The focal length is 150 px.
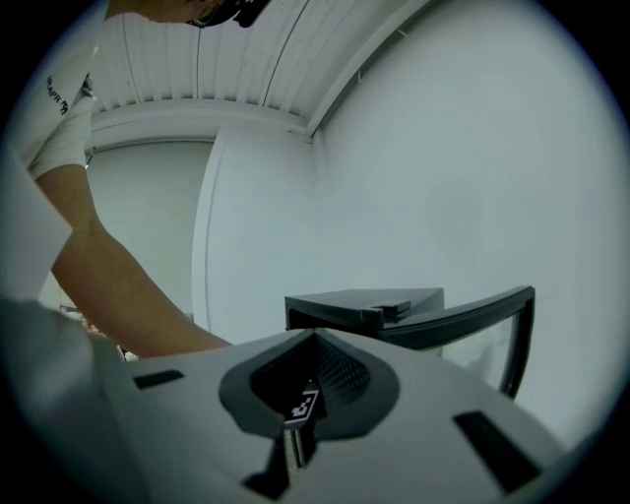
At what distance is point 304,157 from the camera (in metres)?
1.423

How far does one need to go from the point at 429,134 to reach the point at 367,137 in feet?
1.593

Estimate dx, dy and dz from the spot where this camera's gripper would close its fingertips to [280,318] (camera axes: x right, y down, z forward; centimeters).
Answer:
(-26.7, 45.0, 93.3)

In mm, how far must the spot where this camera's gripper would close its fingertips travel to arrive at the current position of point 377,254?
830

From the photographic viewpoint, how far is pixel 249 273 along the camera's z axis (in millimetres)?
1006

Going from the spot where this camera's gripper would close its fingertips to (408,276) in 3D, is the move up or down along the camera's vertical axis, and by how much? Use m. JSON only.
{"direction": "down", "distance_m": 0.074}

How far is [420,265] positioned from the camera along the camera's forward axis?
2.055ft

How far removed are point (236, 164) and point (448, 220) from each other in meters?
1.514

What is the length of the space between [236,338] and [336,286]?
0.829 m

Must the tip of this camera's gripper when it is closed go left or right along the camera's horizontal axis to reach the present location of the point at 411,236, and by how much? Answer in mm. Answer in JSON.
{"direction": "right", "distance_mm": 484}

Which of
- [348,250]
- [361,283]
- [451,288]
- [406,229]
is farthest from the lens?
[348,250]

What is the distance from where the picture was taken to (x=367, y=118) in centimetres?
89.2

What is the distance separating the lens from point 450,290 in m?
0.497

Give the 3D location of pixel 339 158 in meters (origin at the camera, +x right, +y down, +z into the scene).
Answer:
(0.199, -0.819, 1.189)

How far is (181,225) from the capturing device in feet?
3.163

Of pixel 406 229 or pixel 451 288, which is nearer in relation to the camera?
pixel 451 288

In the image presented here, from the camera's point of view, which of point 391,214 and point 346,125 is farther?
point 346,125

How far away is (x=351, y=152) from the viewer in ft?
3.445

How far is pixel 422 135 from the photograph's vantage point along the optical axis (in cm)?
56.8

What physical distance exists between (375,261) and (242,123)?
1.810 m

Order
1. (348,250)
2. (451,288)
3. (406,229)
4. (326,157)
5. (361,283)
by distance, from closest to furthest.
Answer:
(451,288) → (406,229) → (361,283) → (348,250) → (326,157)

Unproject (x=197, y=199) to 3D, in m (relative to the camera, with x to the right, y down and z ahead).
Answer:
(-1.030, -0.449, 1.044)

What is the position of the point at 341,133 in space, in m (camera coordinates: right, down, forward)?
(0.229, -1.106, 1.171)

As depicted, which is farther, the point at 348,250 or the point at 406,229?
the point at 348,250

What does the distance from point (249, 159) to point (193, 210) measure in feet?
2.152

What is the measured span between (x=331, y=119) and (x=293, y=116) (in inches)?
17.23

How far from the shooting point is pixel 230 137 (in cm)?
109.0
